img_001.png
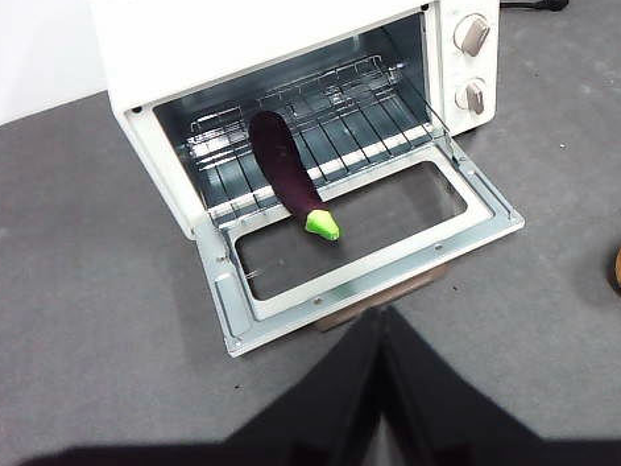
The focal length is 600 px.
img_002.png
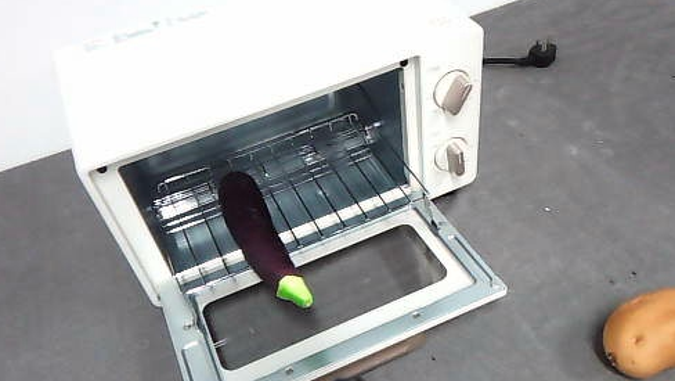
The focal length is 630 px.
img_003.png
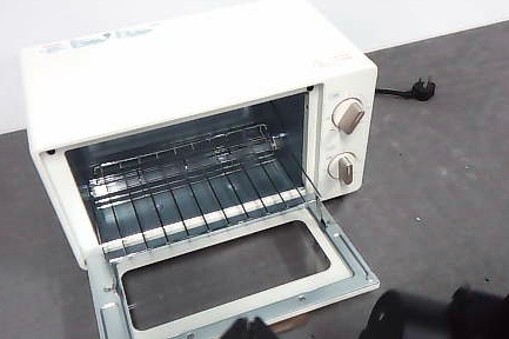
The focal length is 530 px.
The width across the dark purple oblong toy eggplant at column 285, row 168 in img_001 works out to 0.033 meters.
